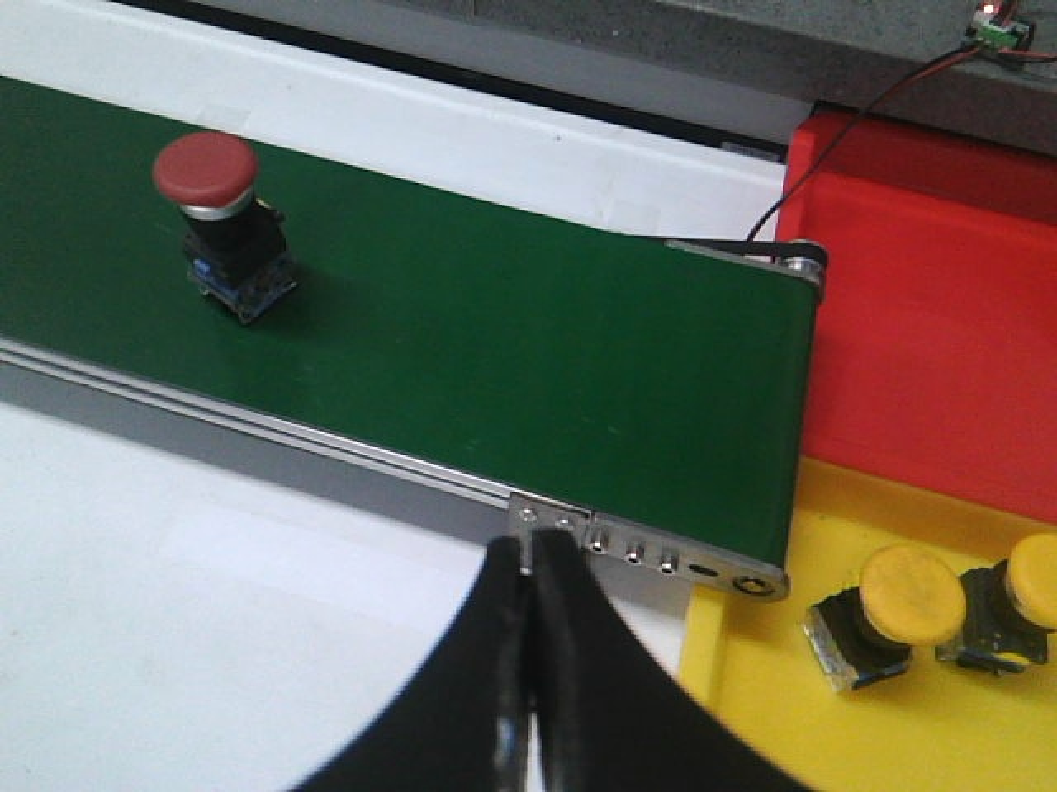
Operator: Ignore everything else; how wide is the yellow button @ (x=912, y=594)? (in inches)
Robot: Probably around 1.5 in.
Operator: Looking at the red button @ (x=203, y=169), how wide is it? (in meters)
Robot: Around 0.037 m across.
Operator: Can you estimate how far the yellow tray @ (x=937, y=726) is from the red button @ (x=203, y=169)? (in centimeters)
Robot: Approximately 37.5 cm.
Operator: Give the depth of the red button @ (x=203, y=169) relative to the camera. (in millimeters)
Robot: The red button @ (x=203, y=169) sits about 308 mm away.
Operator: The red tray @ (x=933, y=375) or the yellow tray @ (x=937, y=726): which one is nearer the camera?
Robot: That would be the yellow tray.
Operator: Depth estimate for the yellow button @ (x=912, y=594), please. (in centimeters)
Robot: About 30.4 cm from the camera.
